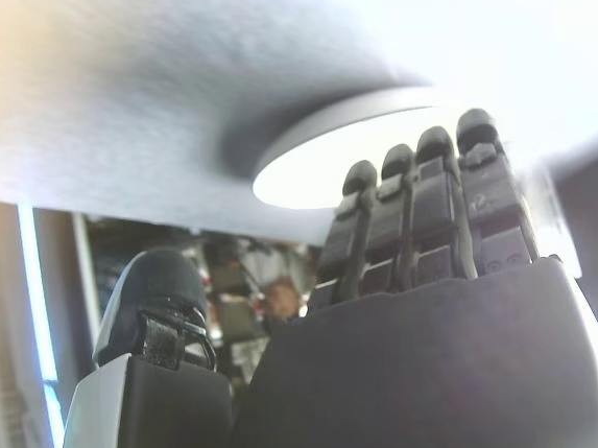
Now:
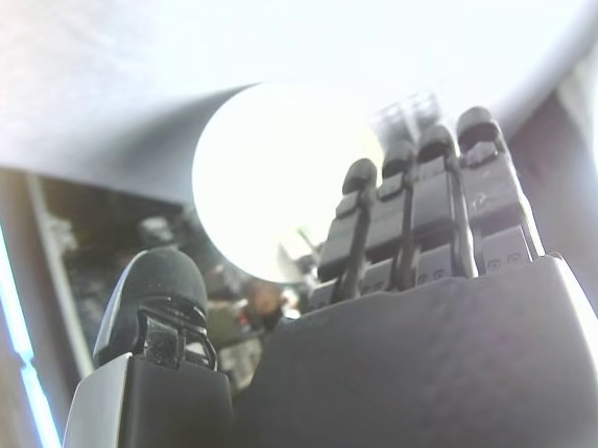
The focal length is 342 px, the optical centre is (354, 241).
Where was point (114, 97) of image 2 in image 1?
[165, 160]
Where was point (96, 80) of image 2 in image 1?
[149, 148]
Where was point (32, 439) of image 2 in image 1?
out of view
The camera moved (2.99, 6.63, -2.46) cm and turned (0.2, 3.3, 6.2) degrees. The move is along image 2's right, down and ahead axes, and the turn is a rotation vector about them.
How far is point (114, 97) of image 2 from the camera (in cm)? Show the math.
Same point in image 1: (165, 160)
Lens distortion: small
With the camera's turn undone = (165, 160) rotated by (-0.2, -3.3, -6.2) degrees = (131, 181)
Shift in y = 181 - 97 = 84 px
Pixels from centre = 181 - 241 = -60 px
Depth = (focal length × move down - pixels from centre × move ahead) / shift = (342 × 6.63 - (-60) × (-2.46)) / 84 = (2267.46 - 147.6) / 84 = 2119.86 / 84 = 25.2 cm
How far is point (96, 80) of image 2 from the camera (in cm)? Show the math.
Same point in image 1: (149, 148)
Lens distortion: small
With the camera's turn undone = (149, 148) rotated by (-0.2, -3.3, -6.2) degrees = (112, 170)
Shift in y = 170 - 80 = 90 px
Pixels from centre = 170 - 241 = -71 px
Depth = (focal length × move down - pixels from centre × move ahead) / shift = (342 × 6.63 - (-71) × (-2.46)) / 90 = (2267.46 - 174.66) / 90 = 2092.8 / 90 = 23.3 cm
